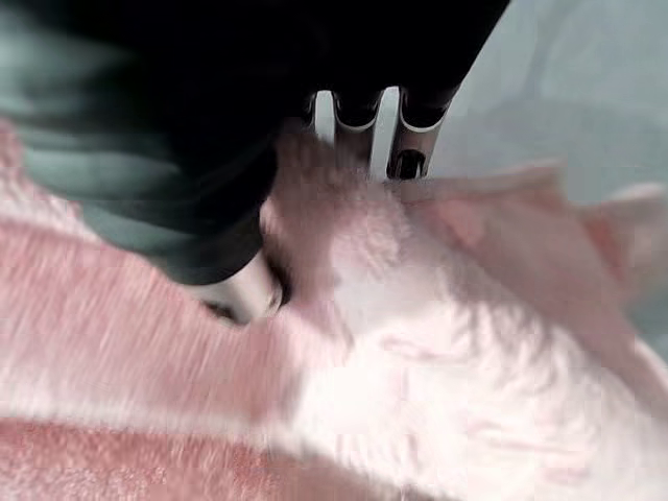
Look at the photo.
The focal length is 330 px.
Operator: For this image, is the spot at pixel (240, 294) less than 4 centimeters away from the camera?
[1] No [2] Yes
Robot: [1] No
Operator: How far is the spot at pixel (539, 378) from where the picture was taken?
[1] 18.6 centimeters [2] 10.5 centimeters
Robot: [2] 10.5 centimeters
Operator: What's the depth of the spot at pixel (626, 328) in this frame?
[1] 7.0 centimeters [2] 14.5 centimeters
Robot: [2] 14.5 centimeters
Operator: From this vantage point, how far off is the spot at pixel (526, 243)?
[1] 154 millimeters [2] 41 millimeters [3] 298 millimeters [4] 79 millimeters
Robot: [1] 154 millimeters
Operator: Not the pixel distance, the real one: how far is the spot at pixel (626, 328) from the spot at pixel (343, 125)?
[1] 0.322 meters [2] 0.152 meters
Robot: [2] 0.152 meters
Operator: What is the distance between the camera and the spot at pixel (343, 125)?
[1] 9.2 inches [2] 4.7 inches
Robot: [2] 4.7 inches
